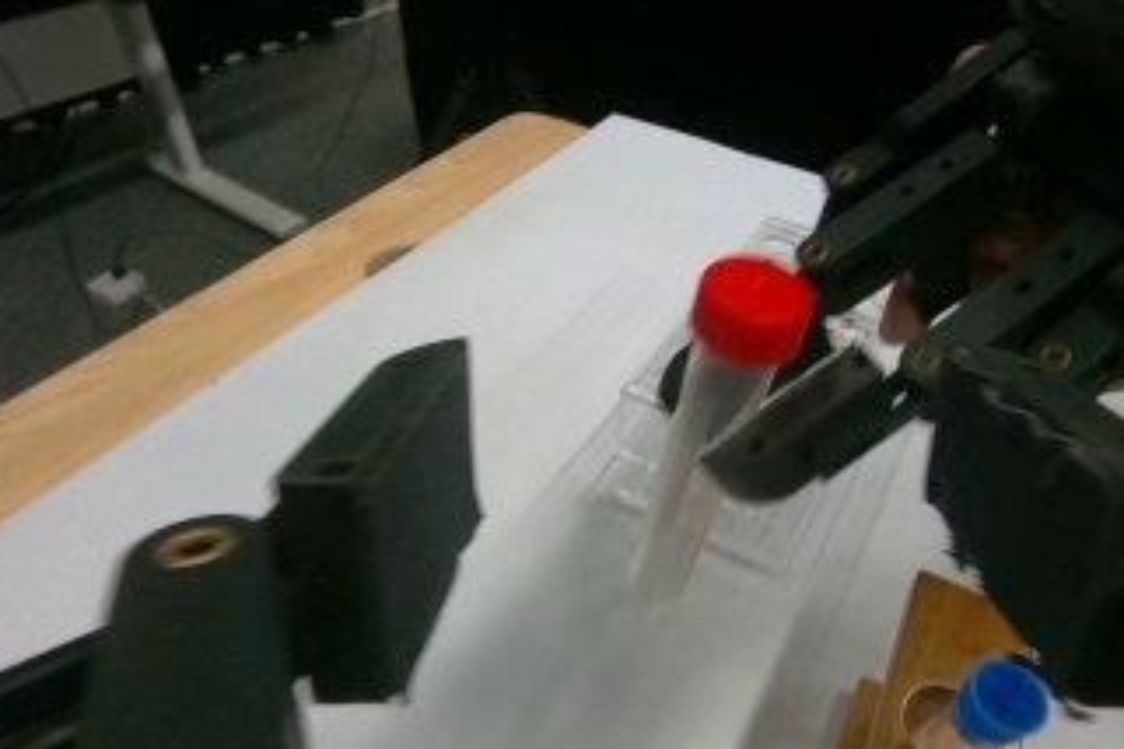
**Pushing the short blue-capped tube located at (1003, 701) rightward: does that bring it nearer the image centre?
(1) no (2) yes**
1

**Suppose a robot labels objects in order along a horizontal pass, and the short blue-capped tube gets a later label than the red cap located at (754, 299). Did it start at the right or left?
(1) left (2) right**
1

